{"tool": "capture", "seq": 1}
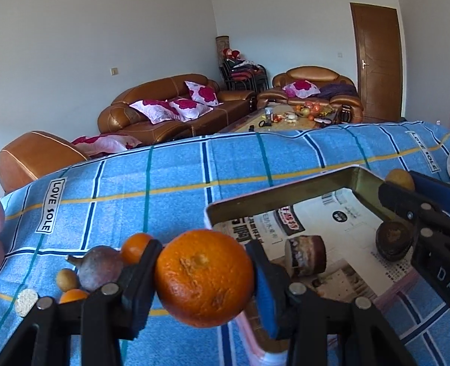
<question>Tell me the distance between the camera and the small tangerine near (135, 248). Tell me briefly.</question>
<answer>Its depth is about 7.6 in.</answer>
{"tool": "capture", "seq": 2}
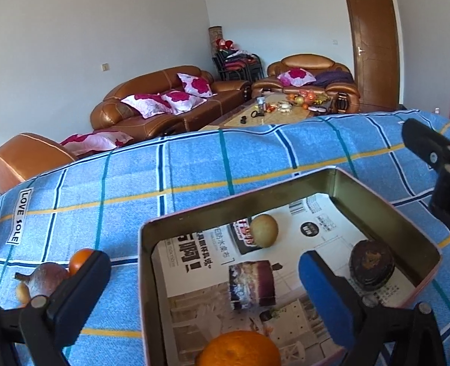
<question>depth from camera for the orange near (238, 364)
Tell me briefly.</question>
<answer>Close to 3.4 in.</answer>
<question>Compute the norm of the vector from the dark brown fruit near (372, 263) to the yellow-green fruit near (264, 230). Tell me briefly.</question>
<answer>Just about 3.7 in.</answer>
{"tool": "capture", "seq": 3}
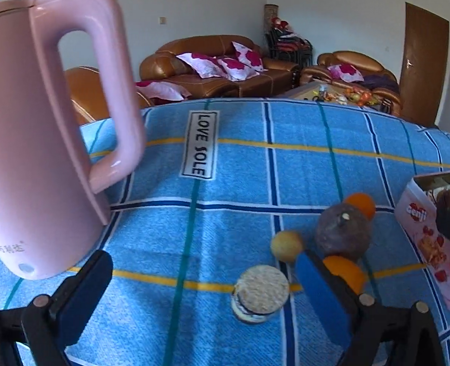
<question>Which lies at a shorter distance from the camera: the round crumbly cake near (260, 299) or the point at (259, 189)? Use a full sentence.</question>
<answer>The round crumbly cake near (260, 299) is closer to the camera.</answer>
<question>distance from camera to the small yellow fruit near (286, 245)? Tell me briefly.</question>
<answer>Its depth is about 6.3 in.</answer>
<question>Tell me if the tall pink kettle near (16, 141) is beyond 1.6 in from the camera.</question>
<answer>yes</answer>
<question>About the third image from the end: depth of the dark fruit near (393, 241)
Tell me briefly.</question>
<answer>It's 6.4 in away.</answer>
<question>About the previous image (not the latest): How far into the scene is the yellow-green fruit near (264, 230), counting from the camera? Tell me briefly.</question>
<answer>7.4 in.</answer>
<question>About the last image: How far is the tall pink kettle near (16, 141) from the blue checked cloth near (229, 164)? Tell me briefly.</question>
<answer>About 7.5 in.</answer>
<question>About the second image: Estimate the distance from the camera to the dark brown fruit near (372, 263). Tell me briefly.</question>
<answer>The depth is 5.3 in.</answer>
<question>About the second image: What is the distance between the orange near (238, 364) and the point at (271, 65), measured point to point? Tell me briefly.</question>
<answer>~154.7 in</answer>
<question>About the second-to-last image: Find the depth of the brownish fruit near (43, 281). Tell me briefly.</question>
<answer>I'd say 5.2 in.</answer>
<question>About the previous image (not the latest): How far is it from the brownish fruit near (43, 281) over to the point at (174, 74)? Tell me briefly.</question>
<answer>Best guess: 120.0 in.</answer>
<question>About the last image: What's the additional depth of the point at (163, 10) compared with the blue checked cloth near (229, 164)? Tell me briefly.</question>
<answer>Around 65.5 in, I think.</answer>
